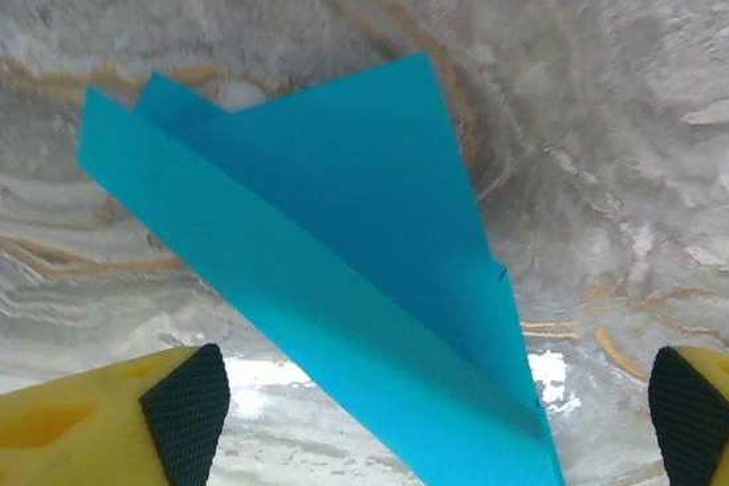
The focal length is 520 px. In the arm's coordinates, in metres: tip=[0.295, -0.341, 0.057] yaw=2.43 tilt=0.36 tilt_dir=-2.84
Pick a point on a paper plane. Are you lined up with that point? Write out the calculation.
Paper plane: pixel (320, 204)
Where the gripper would land: (411, 306)
Offset right in the image ≈ -0.020 m
Offset up in the image ≈ 0.026 m
Image right, in the arm's axes = (cos(yaw), sin(yaw)) = (cos(2.43), sin(2.43)) = (-0.757, 0.653)
Image up, in the arm's axes = (-sin(yaw), cos(yaw)) = (-0.653, -0.757)
Move = offset right * image right + offset up * image up = -0.020 * (-0.757, 0.653) + 0.026 * (-0.653, -0.757) = (-0.002, -0.033) m
Goal = tip + move = (0.295, -0.341) + (-0.002, -0.033) = (0.293, -0.374) m
Distance to move = sqrt((-0.002)^2 + (-0.033)^2) = 0.033 m
Lined up (within 0.02 m)? 0.033 >= 0.02, so no
